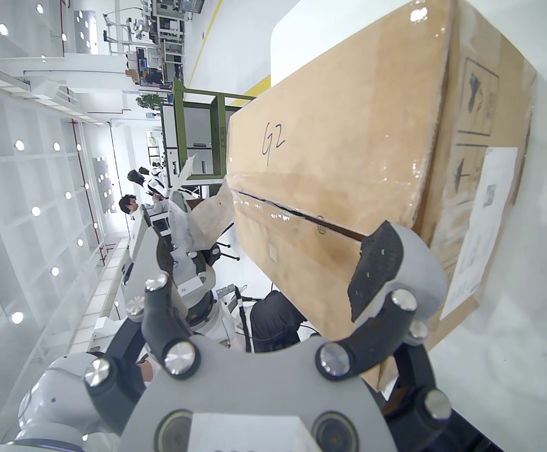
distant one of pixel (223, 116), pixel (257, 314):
Pixel (223, 116)
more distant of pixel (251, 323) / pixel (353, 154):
Pixel (251, 323)
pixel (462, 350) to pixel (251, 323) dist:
86.8 cm
